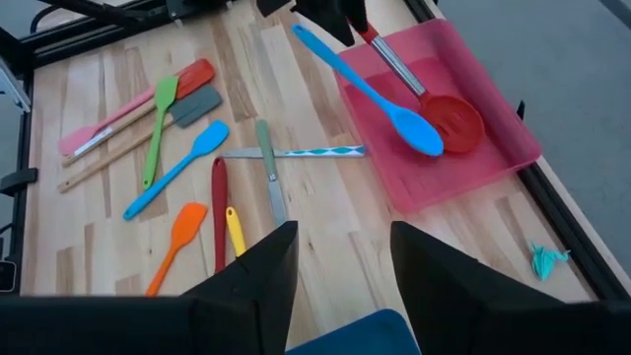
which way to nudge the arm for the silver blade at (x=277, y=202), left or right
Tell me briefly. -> I'd say left.
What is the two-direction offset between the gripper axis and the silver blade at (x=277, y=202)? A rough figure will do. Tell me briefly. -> You'd move 7 centimetres left and 14 centimetres down.
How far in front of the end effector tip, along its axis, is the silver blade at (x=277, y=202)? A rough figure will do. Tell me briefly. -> 32 centimetres ahead.
